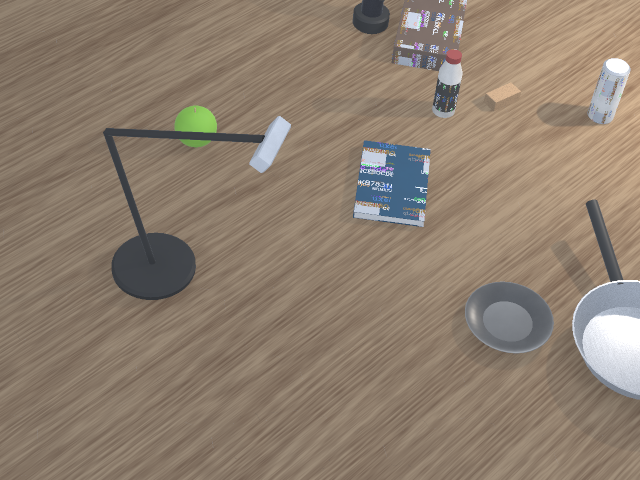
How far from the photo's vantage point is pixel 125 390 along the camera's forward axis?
5.663ft

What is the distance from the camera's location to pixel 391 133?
7.055 ft

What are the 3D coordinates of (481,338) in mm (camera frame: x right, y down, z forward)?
(270, 164, 1814)

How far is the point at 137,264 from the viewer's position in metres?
1.872

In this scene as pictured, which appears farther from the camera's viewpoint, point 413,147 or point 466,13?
point 466,13

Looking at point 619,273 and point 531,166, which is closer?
point 619,273

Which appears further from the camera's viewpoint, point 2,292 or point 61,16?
point 61,16

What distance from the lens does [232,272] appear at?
189.6cm

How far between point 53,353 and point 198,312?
0.808 ft

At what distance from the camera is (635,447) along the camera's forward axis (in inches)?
67.45

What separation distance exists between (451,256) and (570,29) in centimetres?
74.2

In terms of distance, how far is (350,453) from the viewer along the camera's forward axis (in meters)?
1.676

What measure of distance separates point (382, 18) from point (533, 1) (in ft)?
1.242

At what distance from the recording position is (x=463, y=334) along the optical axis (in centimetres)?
183.8

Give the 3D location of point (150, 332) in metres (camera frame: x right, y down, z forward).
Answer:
(-0.281, 0.153, 1.802)

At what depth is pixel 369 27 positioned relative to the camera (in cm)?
233.2

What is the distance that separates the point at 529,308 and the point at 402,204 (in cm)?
30.7
